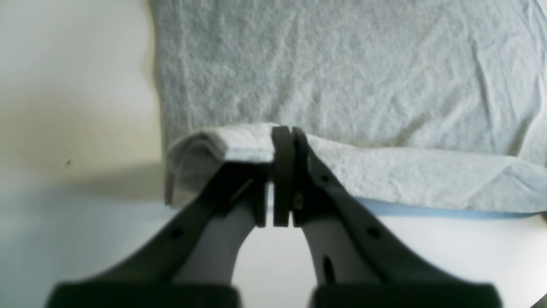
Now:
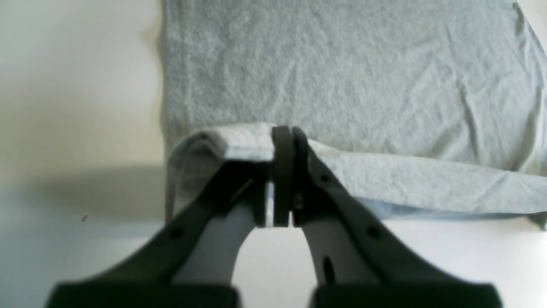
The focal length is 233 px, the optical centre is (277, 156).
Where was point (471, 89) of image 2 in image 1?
[482, 46]
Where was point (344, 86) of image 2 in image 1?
[349, 40]
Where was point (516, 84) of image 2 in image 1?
[527, 42]
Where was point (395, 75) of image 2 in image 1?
[403, 29]
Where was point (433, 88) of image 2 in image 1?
[441, 44]
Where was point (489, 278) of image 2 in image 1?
[496, 235]
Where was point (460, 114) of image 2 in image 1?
[469, 72]
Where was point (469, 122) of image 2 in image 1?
[478, 81]
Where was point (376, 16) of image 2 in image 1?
out of view
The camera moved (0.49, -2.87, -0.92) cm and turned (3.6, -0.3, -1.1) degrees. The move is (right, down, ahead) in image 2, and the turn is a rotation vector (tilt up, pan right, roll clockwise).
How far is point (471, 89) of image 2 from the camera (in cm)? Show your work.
Same point in image 1: (482, 46)
Lens distortion: small
Without the rotation = (482, 46) rotated by (-3.6, 0.3, 1.1) degrees = (481, 67)
Parallax in y = 67 − 89 = -22 px
Pixels from centre = 67 − 156 = -89 px
Depth = (focal length × move down − pixels from centre × move ahead) ÷ parallax = (233 × (-2.87) − (-89) × (-0.92)) ÷ (-22) = (-668.71 − 81.88) ÷ (-22) = -750.59 ÷ (-22) = 34.1 cm
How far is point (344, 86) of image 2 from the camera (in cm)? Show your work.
Same point in image 1: (349, 40)
Lens distortion: small
Without the rotation = (349, 40) rotated by (-3.6, 0.3, 1.1) degrees = (350, 59)
Parallax in y = 59 − 86 = -27 px
Pixels from centre = 59 − 156 = -97 px
Depth = (focal length × move down − pixels from centre × move ahead) ÷ parallax = (233 × (-2.87) − (-97) × (-0.92)) ÷ (-27) = (-668.71 − 89.24) ÷ (-27) = -757.95 ÷ (-27) = 28.1 cm
